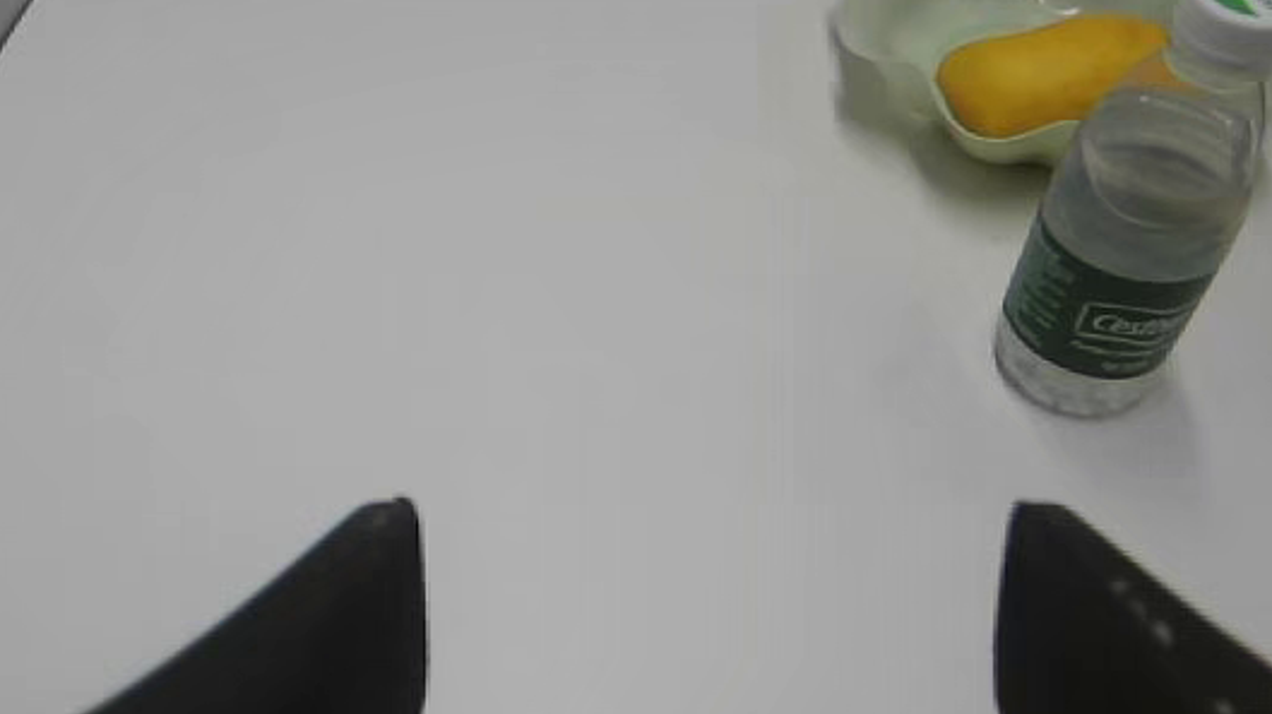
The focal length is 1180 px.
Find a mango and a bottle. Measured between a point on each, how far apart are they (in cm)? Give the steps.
Mango: at (1008, 85), depth ~ 50.5 cm
Bottle: at (1143, 210), depth ~ 36.7 cm
Difference in the image plane ~ 6.0 cm
Depth difference = 50.5 - 36.7 = 13.8 cm
Distance = sqrt(difference in the image plane**2 + depth difference**2) = sqrt(6.0**2 + 13.8**2) = 15.0 cm
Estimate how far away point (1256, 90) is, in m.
0.35
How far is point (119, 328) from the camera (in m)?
0.44
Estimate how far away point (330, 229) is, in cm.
47.8
